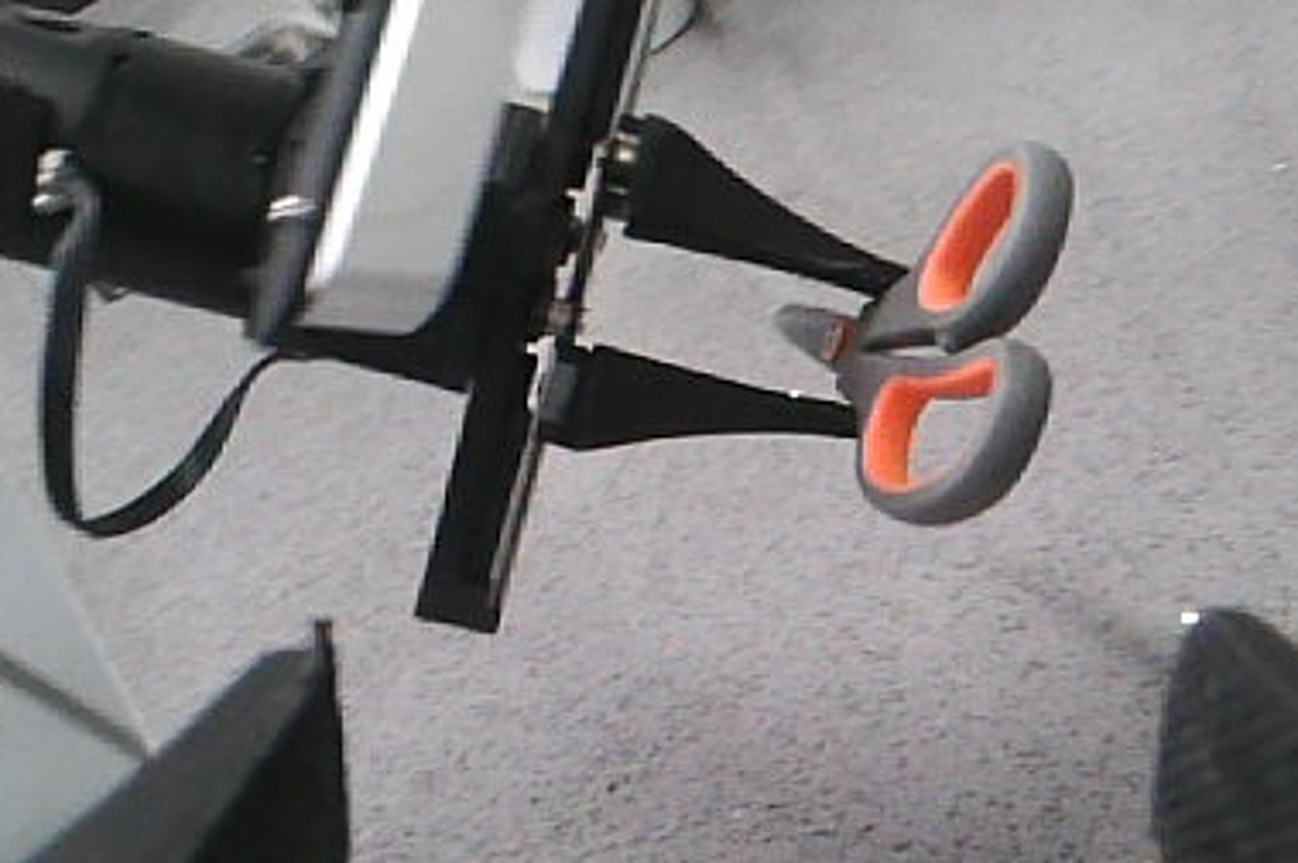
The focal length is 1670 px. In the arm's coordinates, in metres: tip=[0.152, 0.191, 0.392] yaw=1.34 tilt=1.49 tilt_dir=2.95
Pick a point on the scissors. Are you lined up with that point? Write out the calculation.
Scissors: pixel (950, 333)
Where the gripper would land if lowered vertically: below the image
Error right in the image ≈ 0.009 m
Error up in the image ≈ 0.208 m
Image right, in the arm's axes = (cos(yaw), sin(yaw)) = (cos(1.34), sin(1.34)) = (0.229, 0.973)
Image up, in the arm's axes = (-sin(yaw), cos(yaw)) = (-0.973, 0.229)
Move = error right × image right + error up × image up = 0.009 × (0.229, 0.973) + 0.208 × (-0.973, 0.229) = (-0.200, 0.056) m
New position = tip + move = (0.152, 0.191) + (-0.200, 0.056) = (-0.048, 0.247) m
Length of the move = √((-0.200)² + 0.056²) = 0.208 m
Lined up (within 0.02 m)? 0.208 ≥ 0.02, so no
